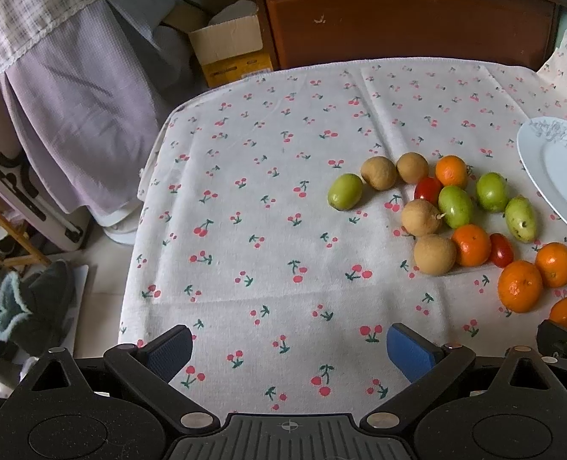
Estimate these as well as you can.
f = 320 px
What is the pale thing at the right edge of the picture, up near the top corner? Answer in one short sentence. It looks like a white plate or shallow dish, partly out of view.
What's the z-distance of the lone green fruit at (345,191) from the camera? Give it in inches. 9.4
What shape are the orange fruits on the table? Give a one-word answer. Round
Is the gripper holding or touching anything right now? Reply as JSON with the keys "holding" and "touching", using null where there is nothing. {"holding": null, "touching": null}
the depth at the surface at (205,11)? Give it in inches. 25.7
Need the closer of the surface at (433,267) and the surface at (408,154) to the camera. surface at (433,267)
Depth estimate for the surface at (529,327), please. Give it in inches. 6.3
